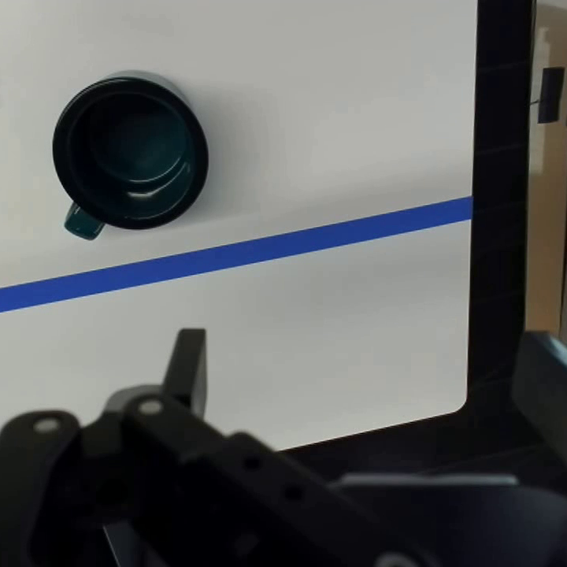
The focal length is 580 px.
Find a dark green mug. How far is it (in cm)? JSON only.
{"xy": [130, 150], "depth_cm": 46.7}
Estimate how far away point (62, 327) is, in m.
0.540
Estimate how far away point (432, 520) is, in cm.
8.7
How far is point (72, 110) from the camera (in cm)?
37.3
